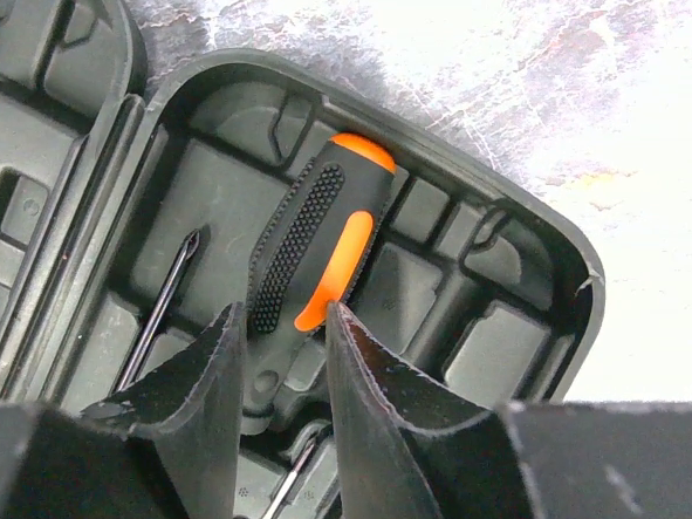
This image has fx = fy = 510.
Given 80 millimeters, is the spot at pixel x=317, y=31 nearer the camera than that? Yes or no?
No.

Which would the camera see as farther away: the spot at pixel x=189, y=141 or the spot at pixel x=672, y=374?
The spot at pixel x=672, y=374.

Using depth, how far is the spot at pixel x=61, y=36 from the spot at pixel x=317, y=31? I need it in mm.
86 millimeters.

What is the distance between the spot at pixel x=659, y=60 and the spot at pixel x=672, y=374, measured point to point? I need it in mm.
107 millimeters.

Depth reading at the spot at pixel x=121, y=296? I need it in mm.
158 millimeters.

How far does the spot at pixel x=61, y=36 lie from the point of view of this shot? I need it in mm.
159 millimeters.

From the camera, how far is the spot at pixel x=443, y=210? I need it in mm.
168 millimeters.

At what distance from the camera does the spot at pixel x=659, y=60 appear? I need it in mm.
172 millimeters.

